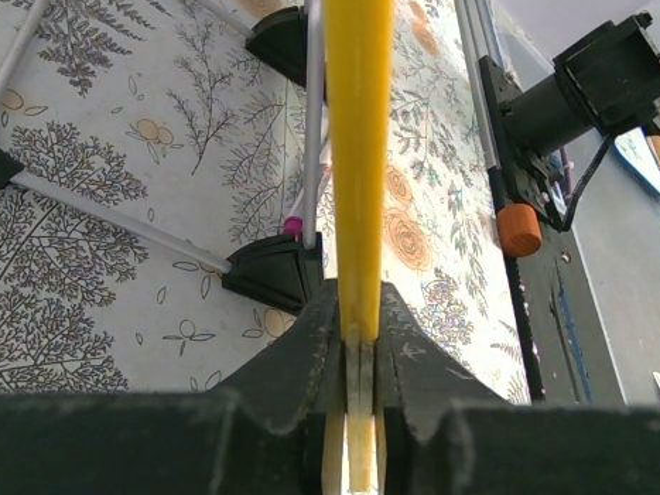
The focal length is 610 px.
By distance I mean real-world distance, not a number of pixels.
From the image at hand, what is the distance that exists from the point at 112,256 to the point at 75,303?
0.023 meters

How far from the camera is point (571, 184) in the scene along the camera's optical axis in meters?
0.642

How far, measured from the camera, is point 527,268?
0.456 m

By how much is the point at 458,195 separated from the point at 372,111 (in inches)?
14.94

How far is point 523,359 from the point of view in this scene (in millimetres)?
388

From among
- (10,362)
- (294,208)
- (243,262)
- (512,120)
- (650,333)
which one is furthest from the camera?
(650,333)

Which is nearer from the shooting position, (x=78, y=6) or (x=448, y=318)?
(x=78, y=6)

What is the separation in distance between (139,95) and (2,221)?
0.088 meters

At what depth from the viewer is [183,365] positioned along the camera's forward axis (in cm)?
21.5

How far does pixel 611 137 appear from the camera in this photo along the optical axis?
1.695ft

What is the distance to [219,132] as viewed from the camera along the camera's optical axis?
0.929ft

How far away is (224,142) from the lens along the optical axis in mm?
283

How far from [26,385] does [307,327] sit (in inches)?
4.26

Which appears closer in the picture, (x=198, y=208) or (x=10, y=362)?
(x=10, y=362)

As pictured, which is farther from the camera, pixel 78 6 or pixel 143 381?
pixel 78 6

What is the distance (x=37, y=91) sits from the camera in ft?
0.735

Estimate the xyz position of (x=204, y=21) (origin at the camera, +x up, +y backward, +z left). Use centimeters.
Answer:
(11.7, -31.5, 6.5)

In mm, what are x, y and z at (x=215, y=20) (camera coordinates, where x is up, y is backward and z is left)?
(121, -322, 61)

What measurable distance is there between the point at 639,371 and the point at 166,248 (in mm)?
457

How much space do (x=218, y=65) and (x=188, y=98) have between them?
3.7 cm

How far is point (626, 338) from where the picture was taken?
53.9 cm

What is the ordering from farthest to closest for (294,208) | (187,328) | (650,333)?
(650,333) > (294,208) > (187,328)

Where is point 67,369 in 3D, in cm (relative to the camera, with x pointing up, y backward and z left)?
(-3.6, -18.7, 7.8)
